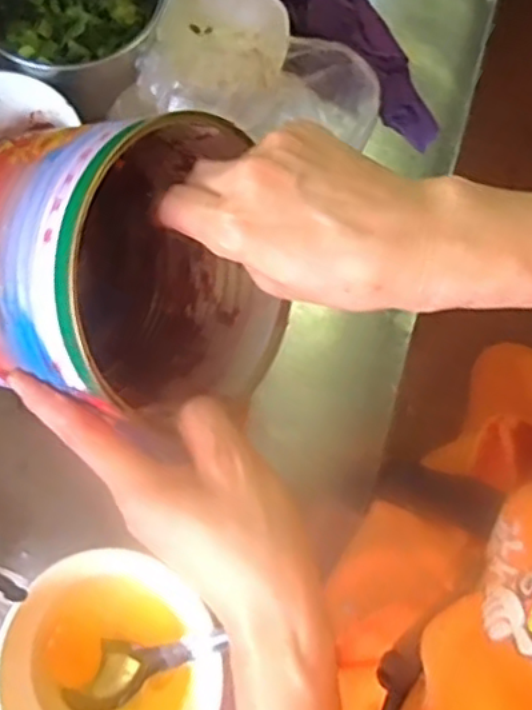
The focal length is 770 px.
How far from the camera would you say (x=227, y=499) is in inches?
13.12

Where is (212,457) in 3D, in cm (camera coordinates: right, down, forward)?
(-2.5, 4.1, 34.2)

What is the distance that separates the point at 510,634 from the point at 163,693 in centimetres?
31.8

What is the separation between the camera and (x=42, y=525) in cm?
58.1

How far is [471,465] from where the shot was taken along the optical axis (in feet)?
1.608

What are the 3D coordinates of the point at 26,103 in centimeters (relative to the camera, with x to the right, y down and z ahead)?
(-19.5, -20.4, 57.9)

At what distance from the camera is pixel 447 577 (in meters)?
0.450

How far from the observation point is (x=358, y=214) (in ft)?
1.052

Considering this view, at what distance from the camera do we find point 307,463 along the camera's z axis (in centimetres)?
60.8

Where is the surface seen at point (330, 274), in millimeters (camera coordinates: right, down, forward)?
(25, -35, 323)

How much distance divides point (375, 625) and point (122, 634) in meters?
0.176

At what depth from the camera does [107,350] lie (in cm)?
48.4

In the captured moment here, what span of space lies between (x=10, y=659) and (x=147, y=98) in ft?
1.321

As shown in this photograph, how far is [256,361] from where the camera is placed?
1.399ft

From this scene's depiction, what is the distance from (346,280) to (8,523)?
362 mm

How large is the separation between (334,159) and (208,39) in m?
0.390

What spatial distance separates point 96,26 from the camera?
61.2 cm

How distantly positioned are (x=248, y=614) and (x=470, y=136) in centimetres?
136.2
